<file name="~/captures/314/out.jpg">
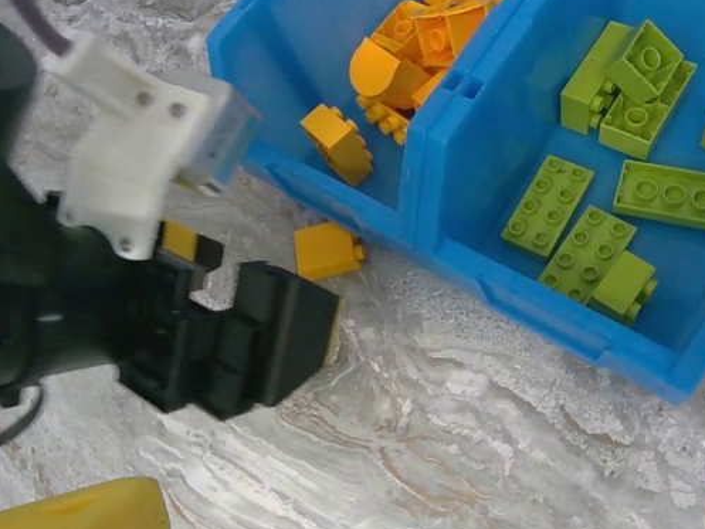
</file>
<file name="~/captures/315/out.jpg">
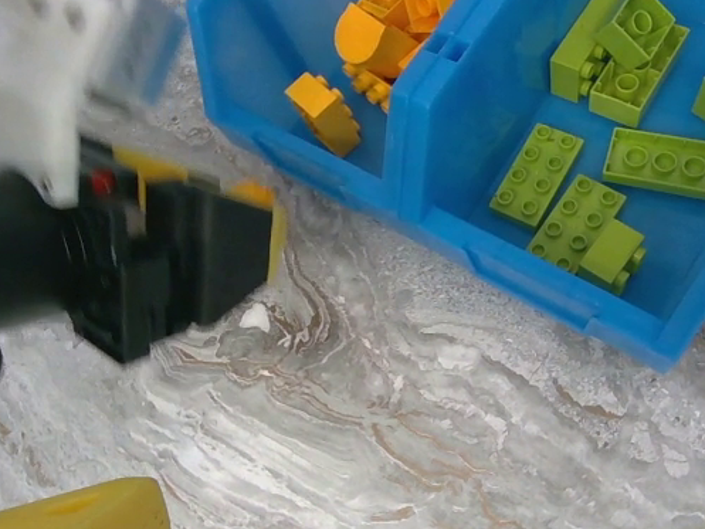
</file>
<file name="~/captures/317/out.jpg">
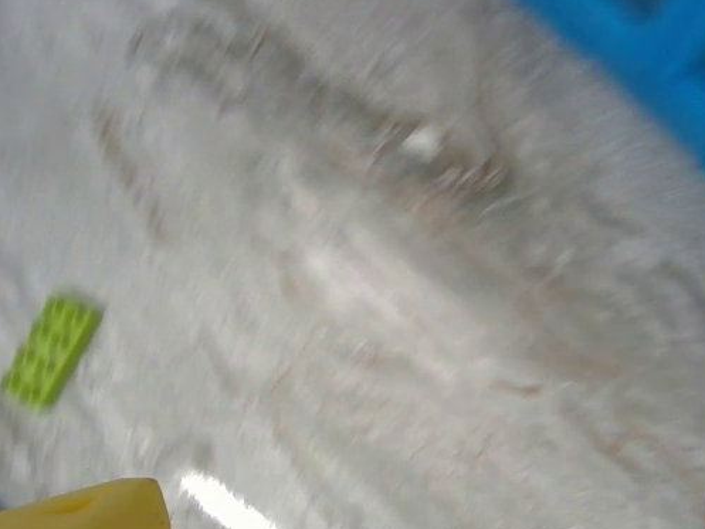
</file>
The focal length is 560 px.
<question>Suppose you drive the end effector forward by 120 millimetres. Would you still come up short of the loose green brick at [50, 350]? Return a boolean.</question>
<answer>True</answer>
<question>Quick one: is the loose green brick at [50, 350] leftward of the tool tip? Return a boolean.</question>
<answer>True</answer>
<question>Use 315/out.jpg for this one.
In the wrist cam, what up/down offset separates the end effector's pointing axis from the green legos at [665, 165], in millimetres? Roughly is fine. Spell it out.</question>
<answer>Up by one millimetre</answer>
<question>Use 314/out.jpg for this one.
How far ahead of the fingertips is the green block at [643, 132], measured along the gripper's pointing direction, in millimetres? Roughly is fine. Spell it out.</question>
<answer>Two hundred seventy-four millimetres</answer>
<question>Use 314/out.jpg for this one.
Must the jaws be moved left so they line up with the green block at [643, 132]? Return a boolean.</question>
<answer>False</answer>
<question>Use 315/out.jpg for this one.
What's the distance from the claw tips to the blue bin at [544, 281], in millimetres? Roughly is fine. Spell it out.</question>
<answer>One hundred eighty-four millimetres</answer>
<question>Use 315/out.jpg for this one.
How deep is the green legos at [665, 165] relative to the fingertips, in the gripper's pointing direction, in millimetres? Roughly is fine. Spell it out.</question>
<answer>Two hundred forty-seven millimetres</answer>
